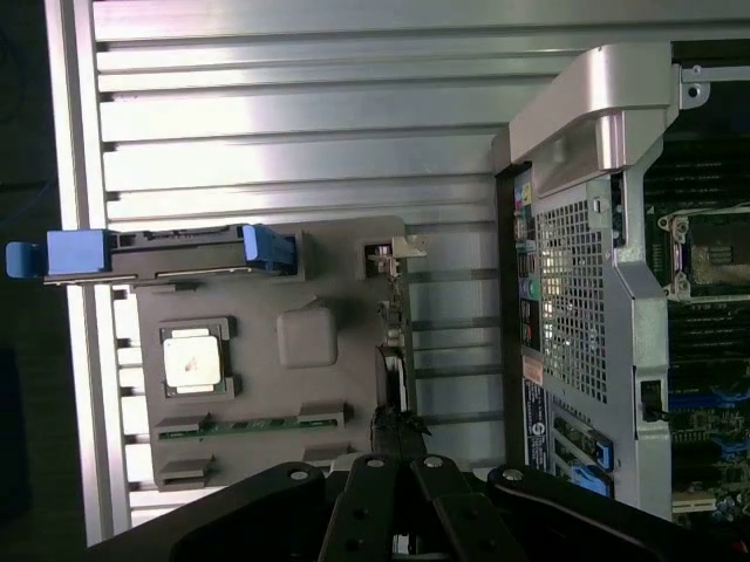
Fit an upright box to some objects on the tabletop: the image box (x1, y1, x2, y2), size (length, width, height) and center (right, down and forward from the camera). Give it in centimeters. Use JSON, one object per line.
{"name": "silver computer case", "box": [493, 43, 693, 518], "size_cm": [23.3, 4.7, 16.7], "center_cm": [12.2, 0.6, 29.6]}

